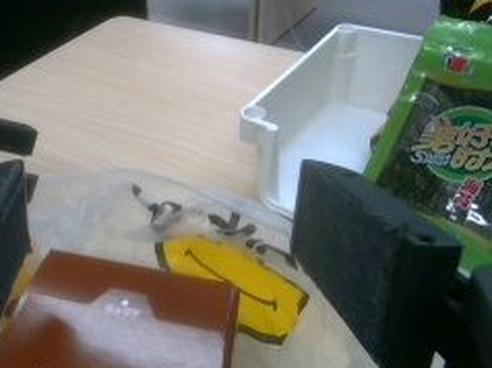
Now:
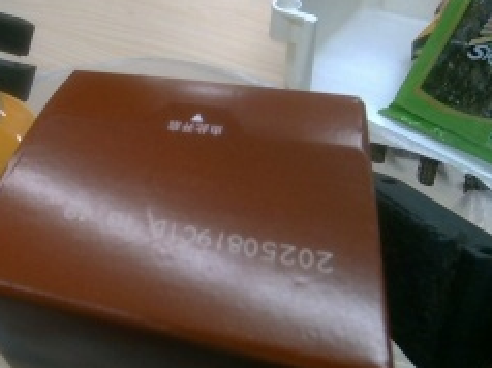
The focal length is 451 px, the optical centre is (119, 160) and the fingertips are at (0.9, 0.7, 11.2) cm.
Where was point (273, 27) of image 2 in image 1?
[242, 132]
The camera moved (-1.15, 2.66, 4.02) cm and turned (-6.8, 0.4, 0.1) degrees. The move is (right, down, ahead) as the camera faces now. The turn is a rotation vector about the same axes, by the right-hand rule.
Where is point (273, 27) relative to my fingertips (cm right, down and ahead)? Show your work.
In image 1: (242, 132)
Lens distortion: small
With the camera's turn undone = (242, 132) rotated by (6.8, -0.4, -0.1) degrees = (240, 78)
Parallax in y = 78 - 27 = 51 px
Pixels from centre = 78 - 160 = -82 px
Depth = (focal length * move down - pixels from centre * move ahead) / parallax = (451 * 2.66 - (-82) * 4.02) / 51 = (1199.66 - (-329.64)) / 51 = 1529.3 / 51 = 30.0 cm
Right of the camera = (x - centre x) * depth / focal length = (273 - 119) * 30.0 / 451 = 10.2 cm
Down from the camera = (y - centre y) * depth / focal length = (27 - 160) * 30.0 / 451 = -8.8 cm
Offset = (right, down, depth) - fingertips = (10.2, -8.8, 30.0) - (0.9, 0.7, 11.2) = (9.3, -9.5, 18.8) cm
Between the fingers? no
